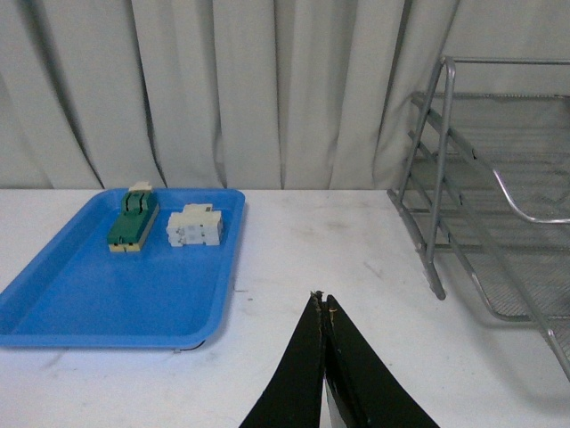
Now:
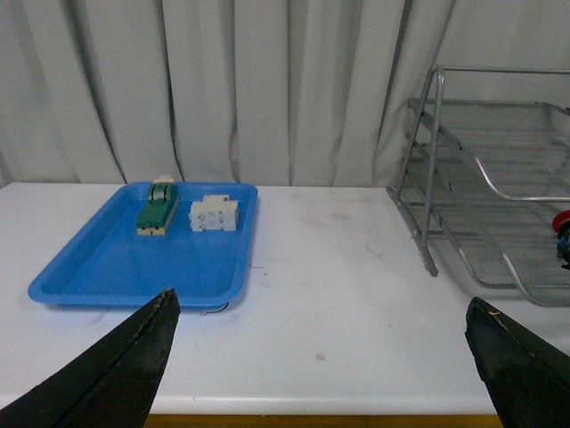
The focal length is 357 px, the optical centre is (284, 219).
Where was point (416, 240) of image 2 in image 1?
[421, 254]
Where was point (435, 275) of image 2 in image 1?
[442, 298]
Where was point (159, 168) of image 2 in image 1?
[138, 172]
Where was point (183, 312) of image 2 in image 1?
[152, 352]
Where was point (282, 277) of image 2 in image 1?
[269, 303]
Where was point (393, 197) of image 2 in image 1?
[395, 202]
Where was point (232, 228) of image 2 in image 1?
[216, 243]
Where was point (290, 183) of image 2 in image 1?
[282, 186]
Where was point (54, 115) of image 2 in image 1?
[16, 116]
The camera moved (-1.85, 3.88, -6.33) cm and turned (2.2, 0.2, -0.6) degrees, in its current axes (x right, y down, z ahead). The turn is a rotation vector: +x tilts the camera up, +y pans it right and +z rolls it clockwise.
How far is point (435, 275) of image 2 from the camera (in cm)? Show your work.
Same point in image 1: (442, 298)
Lens distortion: small
Corrected for the turn = (442, 298) rotated by (-2.2, -0.2, 0.6) degrees = (441, 314)
Disparity in y = 314 − 275 = 39 px
Pixels from centre = 314 − 219 = 95 px
Depth = (focal length × move down − pixels from centre × move ahead) ÷ disparity = (357 × 3.88 − 95 × (-6.33)) ÷ 39 = (1385.16 − (-601.35)) ÷ 39 = 1986.51 ÷ 39 = 50.9 cm
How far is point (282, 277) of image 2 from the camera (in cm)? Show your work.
Same point in image 1: (269, 303)
Lens distortion: small
Corrected for the turn = (269, 303) rotated by (-2.2, -0.2, 0.6) degrees = (267, 317)
Disparity in y = 317 − 277 = 40 px
Pixels from centre = 317 − 219 = 98 px
Depth = (focal length × move down − pixels from centre × move ahead) ÷ disparity = (357 × 3.88 − 98 × (-6.33)) ÷ 40 = (1385.16 − (-620.34)) ÷ 40 = 2005.5 ÷ 40 = 50.1 cm
